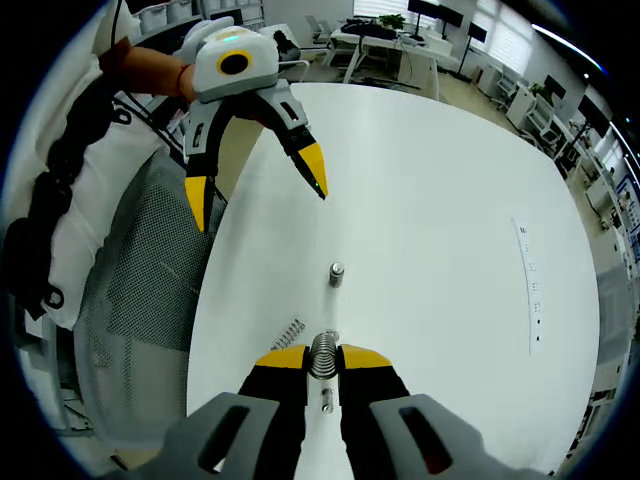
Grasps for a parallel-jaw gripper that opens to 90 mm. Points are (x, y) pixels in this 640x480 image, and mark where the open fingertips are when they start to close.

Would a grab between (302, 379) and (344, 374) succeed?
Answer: No

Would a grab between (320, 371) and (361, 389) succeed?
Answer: No

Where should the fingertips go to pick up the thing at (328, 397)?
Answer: [[313, 400], [341, 399]]

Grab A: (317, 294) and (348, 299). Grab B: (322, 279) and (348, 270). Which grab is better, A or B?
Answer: B

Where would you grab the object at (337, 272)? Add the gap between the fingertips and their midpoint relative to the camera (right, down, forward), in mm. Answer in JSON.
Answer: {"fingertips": [[321, 274], [350, 278]], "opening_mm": 36, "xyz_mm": [14, 35, 249]}

